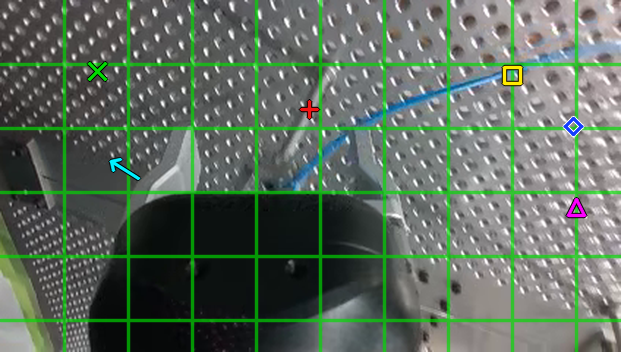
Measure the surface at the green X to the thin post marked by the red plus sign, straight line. ~20.7 centimeters
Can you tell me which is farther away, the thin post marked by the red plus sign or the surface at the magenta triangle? The surface at the magenta triangle is the farther one.
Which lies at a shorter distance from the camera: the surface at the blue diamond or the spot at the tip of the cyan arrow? The surface at the blue diamond is nearer the lens.
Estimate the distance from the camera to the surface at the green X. The depth is 37.7 centimeters.
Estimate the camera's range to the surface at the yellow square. 28.3 centimeters from the camera.
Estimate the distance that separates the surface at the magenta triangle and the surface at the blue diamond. Looks like 7.0 centimeters.
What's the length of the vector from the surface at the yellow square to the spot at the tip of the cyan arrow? Somewhere around 36.6 centimeters.
